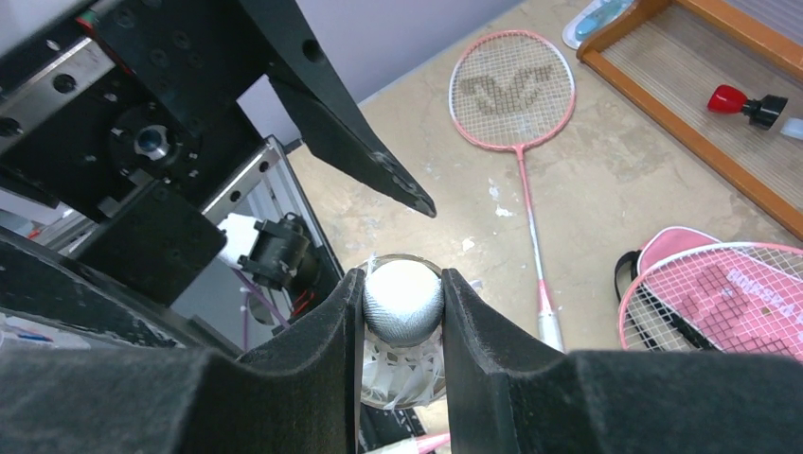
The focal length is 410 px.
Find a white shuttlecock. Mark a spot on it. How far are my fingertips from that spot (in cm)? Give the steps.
Where the fingertips would meet: pixel (404, 275), depth ≈ 15.0 cm
White shuttlecock: pixel (402, 311), depth ≈ 11.9 cm
Forward = object depth − fingertip depth = 11.9 − 15.0 = -3.1 cm
Right of the fingertips ≈ 0.0 cm
Down from the fingertips ≈ 0.7 cm
Distance = √(forward² + right² + down²) = √((-3.1)² + 0.0² + 0.7²) = 3.2 cm
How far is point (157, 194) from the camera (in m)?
0.158
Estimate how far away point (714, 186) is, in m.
0.533
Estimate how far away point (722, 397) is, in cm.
3.2
